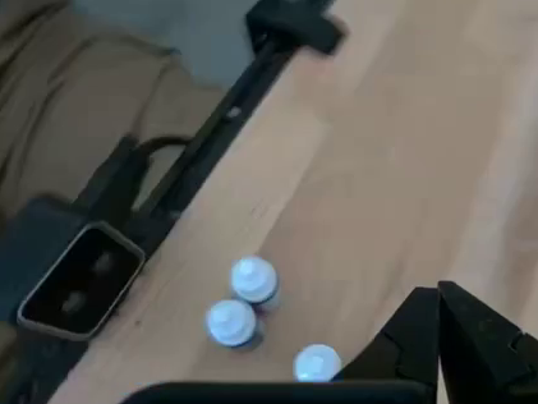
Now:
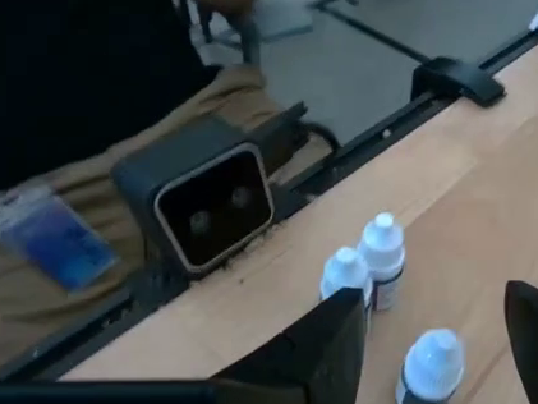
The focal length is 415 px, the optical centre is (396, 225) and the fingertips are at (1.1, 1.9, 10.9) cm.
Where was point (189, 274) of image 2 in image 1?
[81, 341]
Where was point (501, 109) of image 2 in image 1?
[345, 51]
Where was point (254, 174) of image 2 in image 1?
[108, 241]
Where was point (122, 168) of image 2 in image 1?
out of view
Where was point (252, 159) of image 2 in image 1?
[99, 233]
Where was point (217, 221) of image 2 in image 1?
[91, 292]
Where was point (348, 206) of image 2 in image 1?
[216, 213]
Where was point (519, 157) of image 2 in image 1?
[369, 111]
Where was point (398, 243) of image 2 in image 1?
[264, 279]
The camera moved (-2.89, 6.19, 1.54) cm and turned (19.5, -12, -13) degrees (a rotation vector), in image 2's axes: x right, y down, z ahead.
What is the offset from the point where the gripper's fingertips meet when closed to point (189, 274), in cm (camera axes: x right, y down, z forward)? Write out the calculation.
In image 1: (81, 341)
Lens distortion: small
With the camera's turn undone = (81, 341) rotated by (-19.5, 12, 13) degrees = (139, 416)
Parallax in y = 416 - 274 = 142 px
Pixels from centre = 416 - 225 = 191 px
Depth = (focal length × move down - pixels from centre × move ahead) / parallax = (415 × 6.19 - 191 × 1.54) / 142 = (2568.85 - 294.14) / 142 = 2274.71 / 142 = 16.0 cm
Right of the camera = (x - centre x) × depth / focal length = (189 - 396) × 16.0 / 415 = -8.0 cm
Down from the camera = (y - centre y) × depth / focal length = (274 - 225) × 16.0 / 415 = 1.9 cm
Offset = (right, down, depth) - fingertips = (-8.0, 1.9, 16.0) - (1.1, 1.9, 10.9) = (-9.1, 0.0, 5.1) cm
Would closing now pinch that exact spot? no
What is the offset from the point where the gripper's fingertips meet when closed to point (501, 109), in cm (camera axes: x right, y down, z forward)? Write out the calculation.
In image 1: (345, 51)
Lens distortion: small
With the camera's turn undone = (345, 51) rotated by (-19.5, 12, 13) degrees = (455, 204)
Parallax in y = 204 - 109 = 95 px
Pixels from centre = 204 - 225 = -21 px
Depth = (focal length × move down - pixels from centre × move ahead) / parallax = (415 × 6.19 - (-21) × 1.54) / 95 = (2568.85 - (-32.34)) / 95 = 2601.19 / 95 = 27.4 cm
Right of the camera = (x - centre x) × depth / focal length = (501 - 396) × 27.4 / 415 = 6.9 cm
Down from the camera = (y - centre y) × depth / focal length = (109 - 225) × 27.4 / 415 = -7.7 cm
Offset = (right, down, depth) - fingertips = (6.9, -7.7, 27.4) - (1.1, 1.9, 10.9) = (5.8, -9.6, 16.5) cm
Would closing now pinch that exact spot? no
